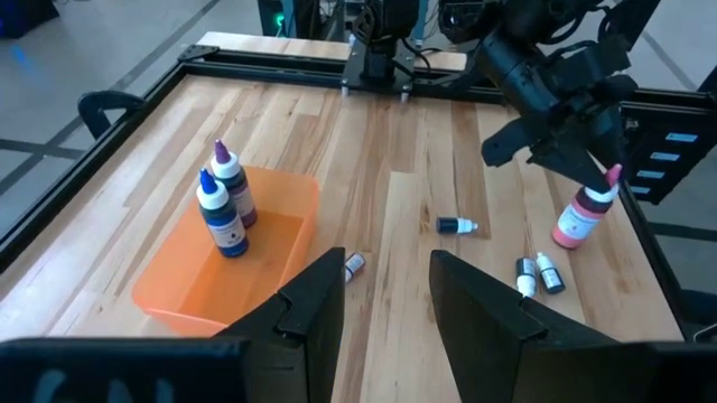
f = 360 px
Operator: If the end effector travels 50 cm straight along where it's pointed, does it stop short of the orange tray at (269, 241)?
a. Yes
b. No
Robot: b
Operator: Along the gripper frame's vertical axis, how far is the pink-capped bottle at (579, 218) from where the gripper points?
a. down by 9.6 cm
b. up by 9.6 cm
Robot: a
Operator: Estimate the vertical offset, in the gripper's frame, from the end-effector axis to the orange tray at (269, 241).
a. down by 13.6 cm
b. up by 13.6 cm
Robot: a
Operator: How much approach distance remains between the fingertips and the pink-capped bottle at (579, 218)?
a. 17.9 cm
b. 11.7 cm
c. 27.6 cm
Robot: c
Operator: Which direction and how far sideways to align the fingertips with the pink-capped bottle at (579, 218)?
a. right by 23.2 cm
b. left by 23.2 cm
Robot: a
